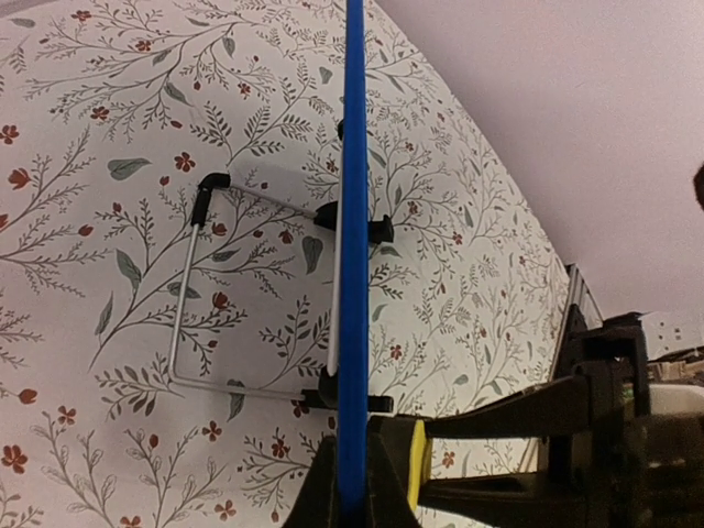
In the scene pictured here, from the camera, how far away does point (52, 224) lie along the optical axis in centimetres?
18.7

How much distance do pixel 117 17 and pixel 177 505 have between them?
1.317 ft

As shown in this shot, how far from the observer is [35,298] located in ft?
0.556

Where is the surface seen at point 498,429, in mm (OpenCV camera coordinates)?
(55, 63, 121)

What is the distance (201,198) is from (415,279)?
21.5 centimetres

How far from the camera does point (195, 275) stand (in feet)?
0.787

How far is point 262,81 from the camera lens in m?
0.334

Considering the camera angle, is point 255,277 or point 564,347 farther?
point 564,347

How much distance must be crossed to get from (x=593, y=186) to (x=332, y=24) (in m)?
0.527

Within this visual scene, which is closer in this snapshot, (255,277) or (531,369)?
(255,277)

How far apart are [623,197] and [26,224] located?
2.676 ft

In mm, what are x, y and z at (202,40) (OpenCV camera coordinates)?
(-143, -215, 307)

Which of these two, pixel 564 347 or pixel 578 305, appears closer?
pixel 564 347

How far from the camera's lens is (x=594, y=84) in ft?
1.573

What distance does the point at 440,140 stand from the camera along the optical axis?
19.45 inches

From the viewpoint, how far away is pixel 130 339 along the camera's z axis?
200mm

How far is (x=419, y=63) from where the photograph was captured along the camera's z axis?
0.553 meters

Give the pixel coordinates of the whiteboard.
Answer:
(353, 220)
